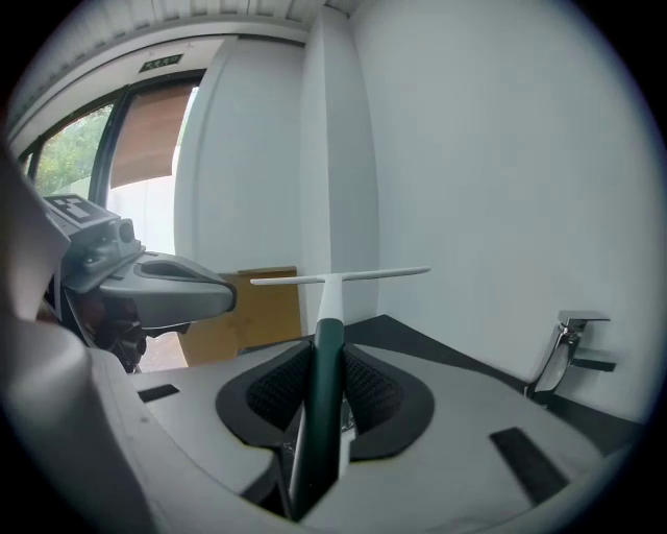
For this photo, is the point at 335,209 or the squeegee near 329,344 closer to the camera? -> squeegee near 329,344
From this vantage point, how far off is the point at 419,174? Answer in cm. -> 37.9
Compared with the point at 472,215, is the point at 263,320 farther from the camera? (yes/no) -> Yes
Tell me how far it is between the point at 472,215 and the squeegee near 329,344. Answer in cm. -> 39.3
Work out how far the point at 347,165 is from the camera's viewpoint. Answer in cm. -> 48.7
